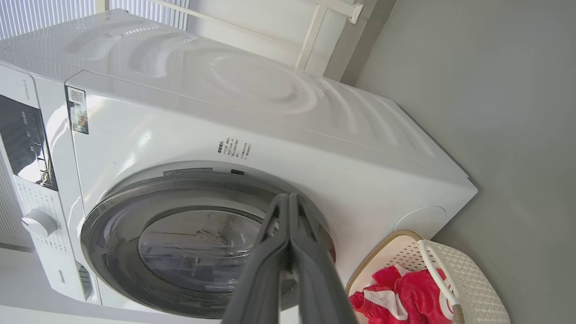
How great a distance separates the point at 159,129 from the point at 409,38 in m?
0.800

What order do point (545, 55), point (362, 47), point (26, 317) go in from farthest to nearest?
point (26, 317) → point (362, 47) → point (545, 55)

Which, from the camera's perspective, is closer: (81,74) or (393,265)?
(81,74)

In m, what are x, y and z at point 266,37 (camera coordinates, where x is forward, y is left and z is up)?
(1.148, 0.095, 0.551)

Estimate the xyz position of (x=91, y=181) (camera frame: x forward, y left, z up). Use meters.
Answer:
(0.411, 0.319, -0.031)

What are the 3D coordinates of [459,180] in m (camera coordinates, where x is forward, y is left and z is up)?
(0.474, -0.305, -0.033)

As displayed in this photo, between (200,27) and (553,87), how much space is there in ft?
3.785

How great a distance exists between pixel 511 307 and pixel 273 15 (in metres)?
1.175

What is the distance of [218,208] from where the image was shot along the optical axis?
0.431 metres

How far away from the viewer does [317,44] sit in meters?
1.184

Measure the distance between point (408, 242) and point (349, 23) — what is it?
0.960 metres

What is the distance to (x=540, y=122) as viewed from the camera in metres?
0.418

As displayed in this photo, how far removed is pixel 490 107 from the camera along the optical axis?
512 mm

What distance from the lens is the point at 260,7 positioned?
108.3cm

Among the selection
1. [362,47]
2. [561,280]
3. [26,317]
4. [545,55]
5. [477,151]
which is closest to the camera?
[561,280]

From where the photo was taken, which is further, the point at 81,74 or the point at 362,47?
the point at 362,47

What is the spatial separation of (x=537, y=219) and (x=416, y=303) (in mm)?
230

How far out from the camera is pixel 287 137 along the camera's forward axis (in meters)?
0.400

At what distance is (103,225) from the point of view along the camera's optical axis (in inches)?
16.08

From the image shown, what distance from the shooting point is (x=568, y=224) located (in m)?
0.355

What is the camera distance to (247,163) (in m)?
0.406

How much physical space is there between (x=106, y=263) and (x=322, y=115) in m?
0.491

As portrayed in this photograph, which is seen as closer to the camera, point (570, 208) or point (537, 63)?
point (570, 208)
